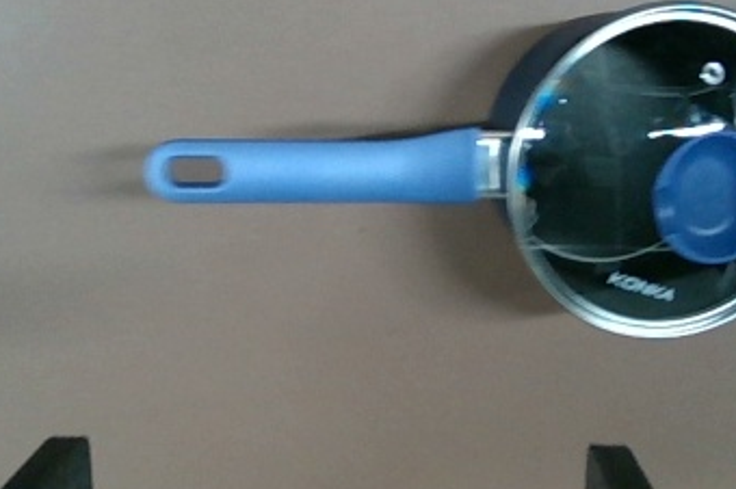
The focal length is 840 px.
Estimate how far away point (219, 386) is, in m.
0.508
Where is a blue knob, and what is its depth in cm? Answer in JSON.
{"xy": [708, 191], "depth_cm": 38.2}
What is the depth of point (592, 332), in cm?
53.0
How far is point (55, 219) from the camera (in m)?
0.478
